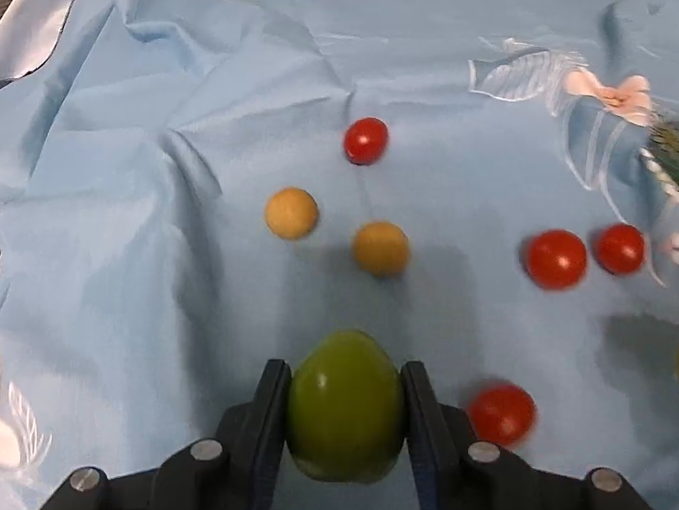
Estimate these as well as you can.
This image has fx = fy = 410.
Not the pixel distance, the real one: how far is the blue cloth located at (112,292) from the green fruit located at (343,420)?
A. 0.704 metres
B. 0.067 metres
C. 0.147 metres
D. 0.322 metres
C
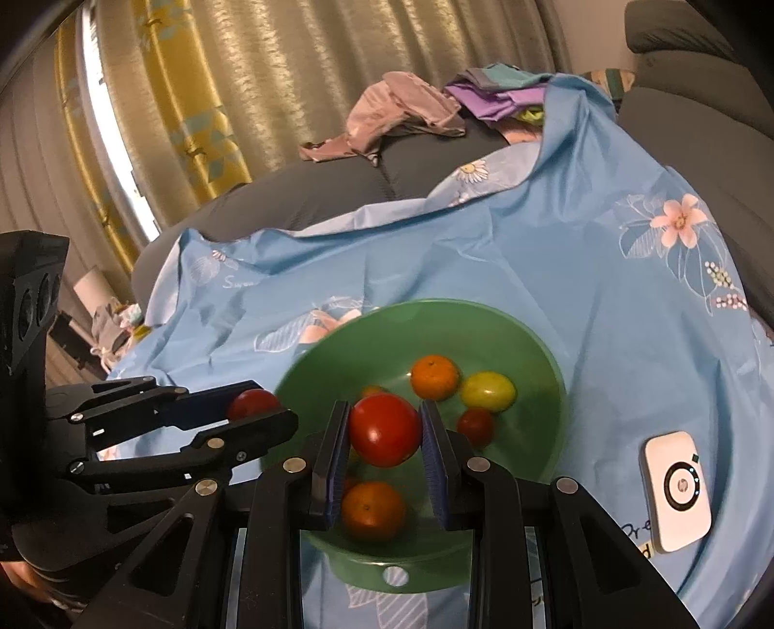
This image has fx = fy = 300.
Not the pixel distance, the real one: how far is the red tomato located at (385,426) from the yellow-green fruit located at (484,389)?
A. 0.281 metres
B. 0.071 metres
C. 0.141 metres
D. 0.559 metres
C
